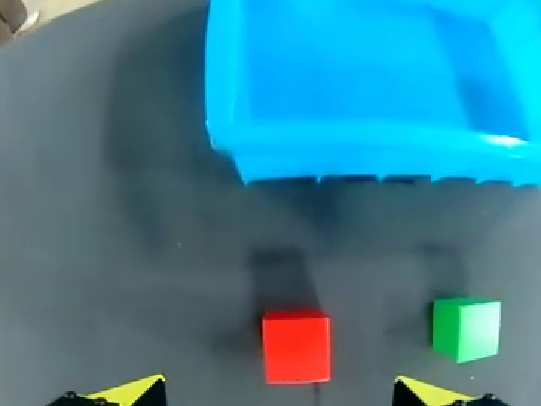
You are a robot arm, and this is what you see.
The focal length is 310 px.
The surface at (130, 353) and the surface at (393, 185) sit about 174 millimetres from each other.
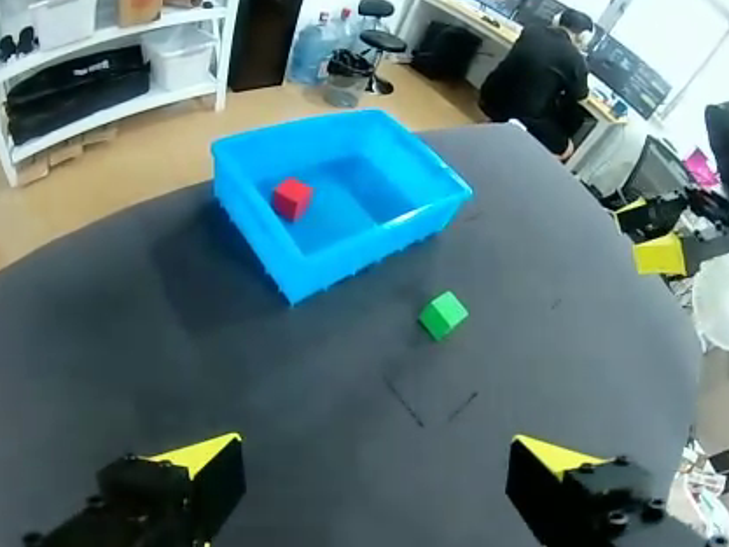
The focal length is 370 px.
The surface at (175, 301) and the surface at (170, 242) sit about 69 millimetres from each other.
